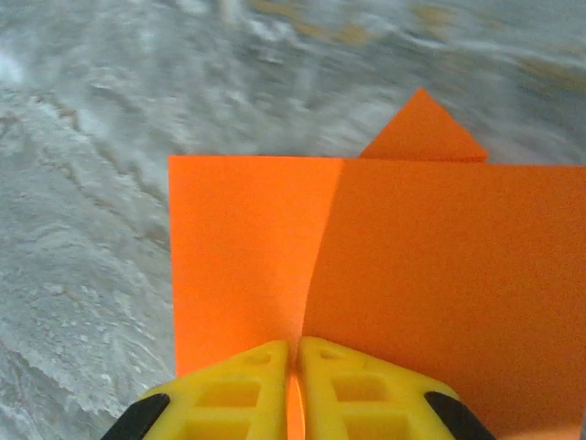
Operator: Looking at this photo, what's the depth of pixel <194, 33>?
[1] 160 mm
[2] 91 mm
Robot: [2] 91 mm
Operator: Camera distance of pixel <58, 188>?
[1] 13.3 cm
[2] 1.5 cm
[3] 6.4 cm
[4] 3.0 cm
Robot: [1] 13.3 cm
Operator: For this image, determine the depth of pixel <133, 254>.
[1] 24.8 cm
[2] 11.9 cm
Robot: [2] 11.9 cm
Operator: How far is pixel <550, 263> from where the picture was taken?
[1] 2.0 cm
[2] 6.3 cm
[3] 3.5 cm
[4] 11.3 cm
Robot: [2] 6.3 cm
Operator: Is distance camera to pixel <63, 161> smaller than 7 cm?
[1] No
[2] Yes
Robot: [1] No
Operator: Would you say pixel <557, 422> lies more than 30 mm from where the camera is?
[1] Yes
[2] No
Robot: [1] Yes
